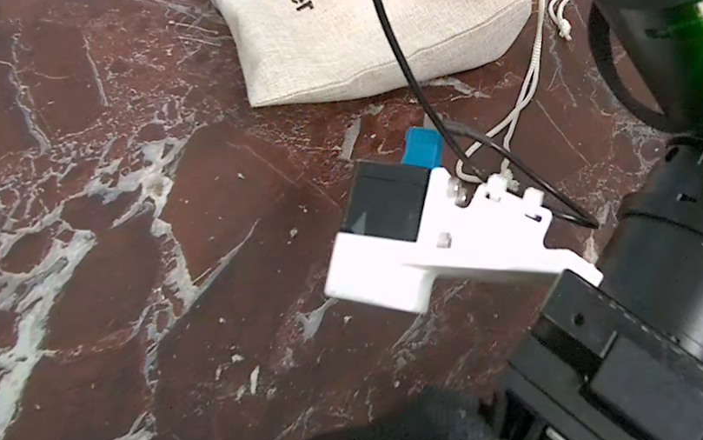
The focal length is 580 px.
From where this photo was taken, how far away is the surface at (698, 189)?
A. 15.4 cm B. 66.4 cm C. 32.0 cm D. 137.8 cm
A
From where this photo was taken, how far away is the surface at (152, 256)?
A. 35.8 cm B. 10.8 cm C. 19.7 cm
A
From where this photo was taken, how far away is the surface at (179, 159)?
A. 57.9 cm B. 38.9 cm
B
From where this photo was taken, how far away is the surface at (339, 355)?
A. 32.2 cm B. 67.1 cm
A
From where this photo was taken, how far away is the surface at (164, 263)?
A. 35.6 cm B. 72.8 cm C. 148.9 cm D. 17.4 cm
A
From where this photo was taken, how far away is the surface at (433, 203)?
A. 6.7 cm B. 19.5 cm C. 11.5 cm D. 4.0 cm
B
